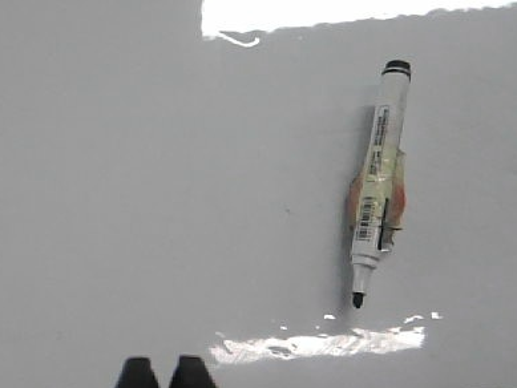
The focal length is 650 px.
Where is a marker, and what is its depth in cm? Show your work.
Position in the image: (376, 198)
Edges: (374, 268), (383, 70)
Apparent size = sqrt((383 - 374)^2 + (268 - 70)^2) = 198 px
Actual size: about 11.0 cm
Depth = focal length * actual size / apparent size = 650 * 11.0 / 198 = 36.1 cm
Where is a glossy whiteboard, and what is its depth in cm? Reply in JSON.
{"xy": [21, 177], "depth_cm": 36.8}
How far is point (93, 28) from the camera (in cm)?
39.7
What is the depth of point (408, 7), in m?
0.397
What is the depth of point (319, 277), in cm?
34.9
